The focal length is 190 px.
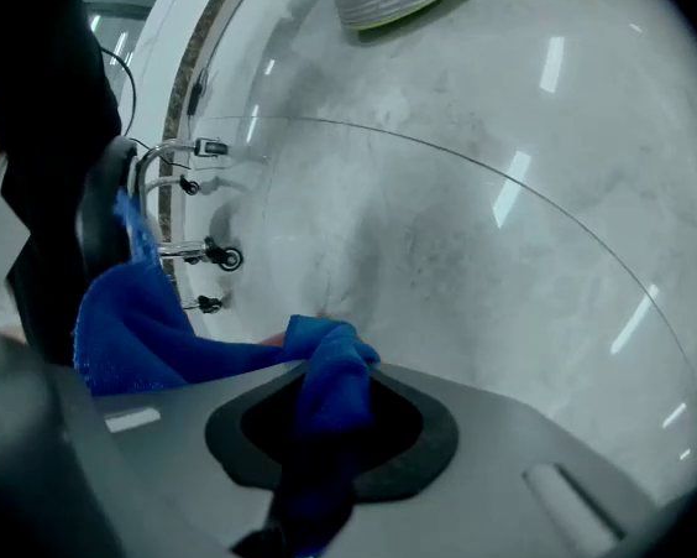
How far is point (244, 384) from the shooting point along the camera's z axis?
0.071 m

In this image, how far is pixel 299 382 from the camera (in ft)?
0.273

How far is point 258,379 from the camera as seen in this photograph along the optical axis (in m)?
0.078

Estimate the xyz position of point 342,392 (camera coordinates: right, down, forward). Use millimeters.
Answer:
(-2, 51, 77)

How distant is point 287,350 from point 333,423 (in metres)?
0.054

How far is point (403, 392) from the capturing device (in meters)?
0.070

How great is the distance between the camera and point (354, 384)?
80 millimetres

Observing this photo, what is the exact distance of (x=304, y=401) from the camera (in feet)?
0.252

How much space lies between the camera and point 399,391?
71 mm

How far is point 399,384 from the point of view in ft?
0.253

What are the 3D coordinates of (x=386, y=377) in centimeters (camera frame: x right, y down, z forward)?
(1.8, 4.7, 8.3)
